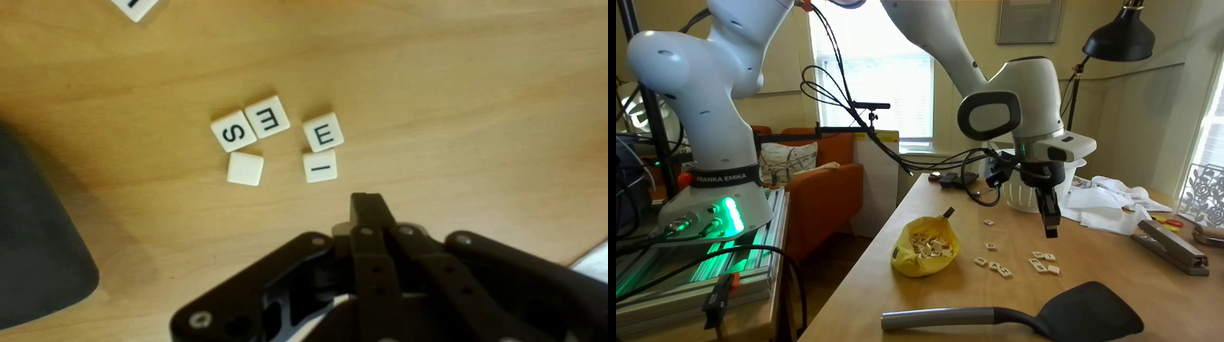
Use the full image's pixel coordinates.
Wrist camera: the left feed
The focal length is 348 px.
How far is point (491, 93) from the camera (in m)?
0.190
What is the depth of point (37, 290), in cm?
17.9
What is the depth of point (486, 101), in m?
0.193
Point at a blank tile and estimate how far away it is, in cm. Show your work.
Position in the image: (246, 168)
Edge pixels: (228, 165), (262, 172)
Size in the image = √((262 - 228)² + (172 - 165)²) = 35 px
True size ≈ 1.9 cm
Distance = focal length × true size / size in the image = 348 × 1.9 / 35 = 18.9 cm
